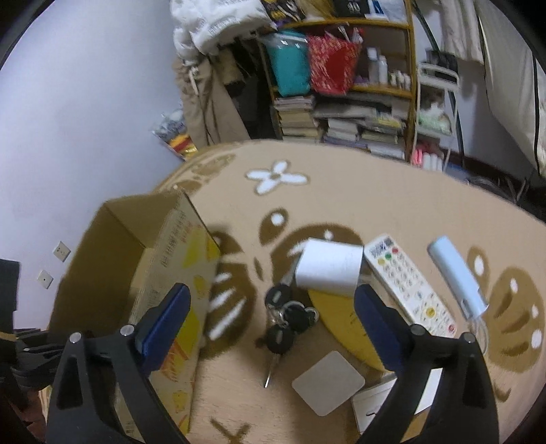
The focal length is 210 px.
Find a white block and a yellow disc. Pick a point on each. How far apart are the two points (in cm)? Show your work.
White block: pixel (329, 269), depth ≈ 19.4 cm
Yellow disc: pixel (342, 324), depth ≈ 18.1 cm
Difference in the image plane ≈ 5.4 cm
Depth difference = 19.4 - 18.1 = 1.3 cm
Distance = sqrt(difference in the image plane^2 + depth difference^2) = sqrt(5.4^2 + 1.3^2) = 5.6 cm
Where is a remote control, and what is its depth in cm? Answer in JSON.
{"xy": [409, 283], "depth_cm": 17.6}
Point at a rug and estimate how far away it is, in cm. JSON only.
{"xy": [392, 204], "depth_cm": 26.5}
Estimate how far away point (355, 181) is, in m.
0.309
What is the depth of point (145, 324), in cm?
6.8
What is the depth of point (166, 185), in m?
0.457
